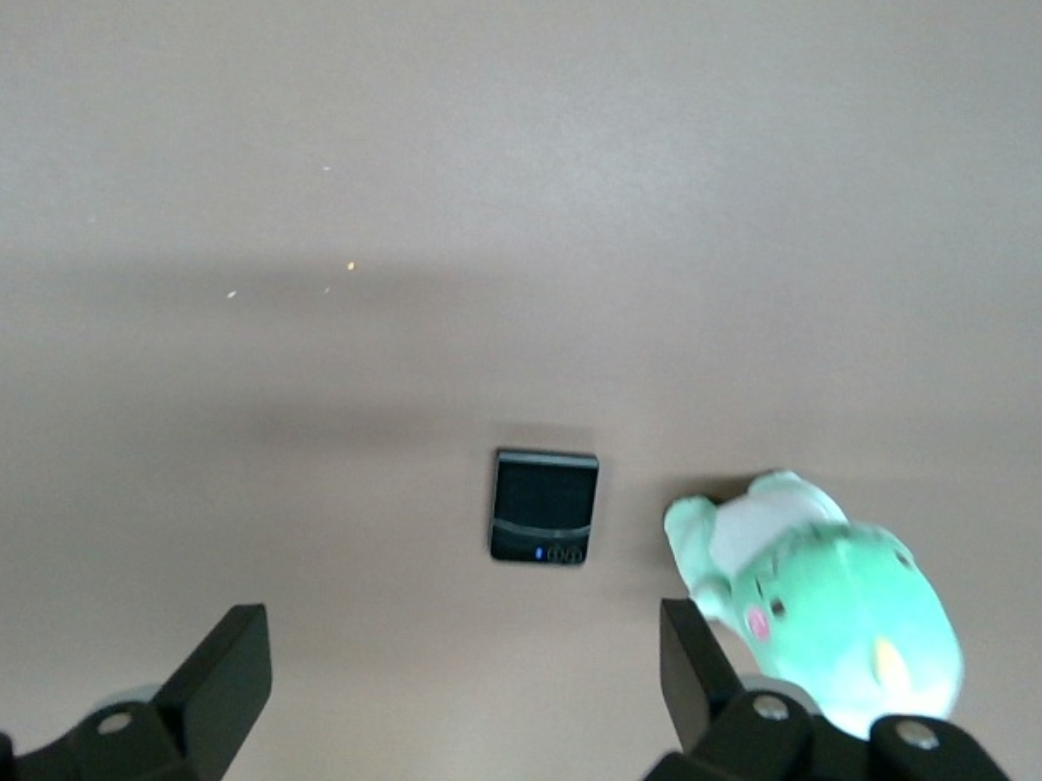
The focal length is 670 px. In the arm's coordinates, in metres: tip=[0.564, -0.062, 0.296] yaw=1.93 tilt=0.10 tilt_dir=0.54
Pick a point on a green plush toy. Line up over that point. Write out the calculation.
Green plush toy: at (826, 596)
Where the gripper would land: (480, 367)
Offset right in the picture: about 0.167 m
Offset up in the picture: about -0.083 m
Picture right, in the arm's axes = (cos(yaw), sin(yaw)) = (cos(1.93), sin(1.93)) = (-0.352, 0.936)
Picture up, in the arm's axes = (-sin(yaw), cos(yaw)) = (-0.936, -0.352)
Move = offset right * picture right + offset up * picture up = 0.167 * (-0.352, 0.936) + (-0.083) * (-0.936, -0.352) = (0.019, 0.186) m
New position = tip + move = (0.564, -0.062) + (0.019, 0.186) = (0.583, 0.124) m
Distance to move = sqrt(0.019^2 + 0.186^2) = 0.187 m
Lined up already (within 0.02 m)? 0.187 >= 0.02, so no
